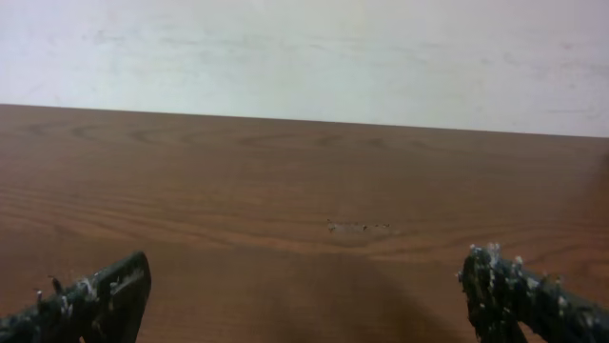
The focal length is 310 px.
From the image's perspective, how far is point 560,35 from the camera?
1.686 ft

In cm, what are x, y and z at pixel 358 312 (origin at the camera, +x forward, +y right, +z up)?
(26.8, 4.9, -12.3)

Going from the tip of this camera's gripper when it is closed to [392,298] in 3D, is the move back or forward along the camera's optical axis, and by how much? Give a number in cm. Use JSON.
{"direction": "forward", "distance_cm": 18.5}

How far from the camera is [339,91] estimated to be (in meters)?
0.582

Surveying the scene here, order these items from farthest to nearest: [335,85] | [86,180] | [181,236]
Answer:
[335,85] > [86,180] > [181,236]

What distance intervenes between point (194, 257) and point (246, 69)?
37.8 centimetres

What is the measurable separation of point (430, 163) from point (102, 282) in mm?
488

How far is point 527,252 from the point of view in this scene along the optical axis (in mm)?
333

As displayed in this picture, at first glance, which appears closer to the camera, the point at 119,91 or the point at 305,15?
the point at 305,15

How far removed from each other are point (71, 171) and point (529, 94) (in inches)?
30.42

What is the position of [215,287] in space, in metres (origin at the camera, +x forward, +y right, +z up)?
(0.284, -0.080, -0.108)

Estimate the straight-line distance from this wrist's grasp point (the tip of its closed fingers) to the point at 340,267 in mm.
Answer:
227

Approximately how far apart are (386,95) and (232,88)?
29.3 cm

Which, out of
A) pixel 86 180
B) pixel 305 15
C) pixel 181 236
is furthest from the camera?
pixel 305 15

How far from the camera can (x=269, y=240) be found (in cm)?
33.8

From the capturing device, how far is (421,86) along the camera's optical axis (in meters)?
0.567

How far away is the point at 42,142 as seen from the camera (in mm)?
513

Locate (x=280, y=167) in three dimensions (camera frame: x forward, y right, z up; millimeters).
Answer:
(467, -32, 4)

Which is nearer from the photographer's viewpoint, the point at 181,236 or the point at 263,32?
the point at 181,236

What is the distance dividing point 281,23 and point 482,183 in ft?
1.350

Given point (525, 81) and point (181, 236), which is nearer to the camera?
point (181, 236)

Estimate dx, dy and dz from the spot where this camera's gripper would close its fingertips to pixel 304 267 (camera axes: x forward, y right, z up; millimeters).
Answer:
(213, 3, -62)

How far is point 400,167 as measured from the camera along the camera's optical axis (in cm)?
47.8

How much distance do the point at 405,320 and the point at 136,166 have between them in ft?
1.346

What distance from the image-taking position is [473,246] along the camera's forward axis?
0.338m

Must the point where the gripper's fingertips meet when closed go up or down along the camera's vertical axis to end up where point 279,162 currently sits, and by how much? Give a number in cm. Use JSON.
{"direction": "up", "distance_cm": 4.7}

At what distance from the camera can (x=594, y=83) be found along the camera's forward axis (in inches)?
21.53
